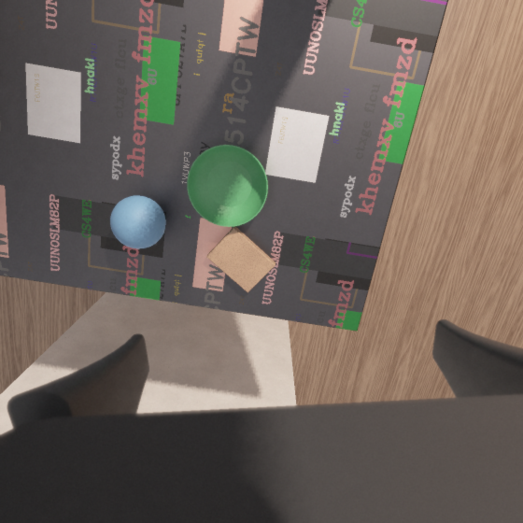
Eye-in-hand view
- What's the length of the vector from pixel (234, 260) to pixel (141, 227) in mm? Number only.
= 110
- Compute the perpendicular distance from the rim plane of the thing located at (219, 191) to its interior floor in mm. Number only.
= 22
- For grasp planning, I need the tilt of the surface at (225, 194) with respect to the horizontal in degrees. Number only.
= 0
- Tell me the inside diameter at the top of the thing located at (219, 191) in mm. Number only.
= 83
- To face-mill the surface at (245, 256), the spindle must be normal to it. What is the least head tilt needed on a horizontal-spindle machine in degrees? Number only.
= 90
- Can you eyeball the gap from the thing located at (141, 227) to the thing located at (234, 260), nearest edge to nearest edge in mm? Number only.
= 55
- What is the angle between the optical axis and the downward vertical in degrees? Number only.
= 19
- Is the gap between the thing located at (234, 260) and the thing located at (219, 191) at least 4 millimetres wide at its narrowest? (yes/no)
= yes
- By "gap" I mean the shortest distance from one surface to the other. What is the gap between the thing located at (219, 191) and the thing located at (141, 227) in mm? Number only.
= 33
